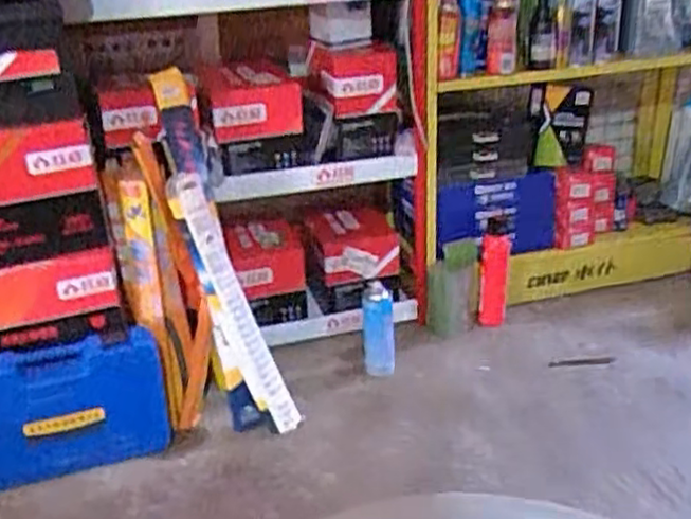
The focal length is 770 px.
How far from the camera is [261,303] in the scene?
6.381 feet

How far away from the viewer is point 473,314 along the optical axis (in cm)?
206.7

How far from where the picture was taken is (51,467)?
4.889 feet

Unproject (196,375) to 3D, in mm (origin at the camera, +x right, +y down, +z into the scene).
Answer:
(-323, 251, 1664)

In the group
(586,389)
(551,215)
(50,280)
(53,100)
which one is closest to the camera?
(53,100)

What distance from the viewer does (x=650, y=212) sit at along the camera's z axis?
235.0 centimetres

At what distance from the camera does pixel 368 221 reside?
191.9 cm

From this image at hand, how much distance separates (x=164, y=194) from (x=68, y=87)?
10.34 inches

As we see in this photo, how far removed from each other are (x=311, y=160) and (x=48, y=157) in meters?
0.625

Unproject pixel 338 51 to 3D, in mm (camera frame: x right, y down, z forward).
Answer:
(-18, -503, 1857)

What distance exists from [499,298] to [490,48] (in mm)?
639

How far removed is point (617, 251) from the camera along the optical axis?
84.15 inches

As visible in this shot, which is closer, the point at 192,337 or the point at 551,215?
the point at 192,337

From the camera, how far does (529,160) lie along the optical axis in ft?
7.019

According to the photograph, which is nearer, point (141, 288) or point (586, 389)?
point (141, 288)

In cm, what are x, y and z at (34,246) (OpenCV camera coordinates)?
(-61.3, -2.6, 150.8)

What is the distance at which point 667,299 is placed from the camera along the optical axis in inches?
81.78

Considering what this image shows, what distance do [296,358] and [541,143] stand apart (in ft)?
2.910

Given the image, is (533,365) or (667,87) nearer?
(533,365)

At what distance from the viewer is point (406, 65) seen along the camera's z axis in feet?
6.030

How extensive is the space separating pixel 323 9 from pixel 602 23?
2.475 feet

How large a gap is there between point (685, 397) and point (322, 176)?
0.956 metres

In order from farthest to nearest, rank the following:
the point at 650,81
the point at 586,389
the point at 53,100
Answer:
the point at 650,81 > the point at 586,389 > the point at 53,100
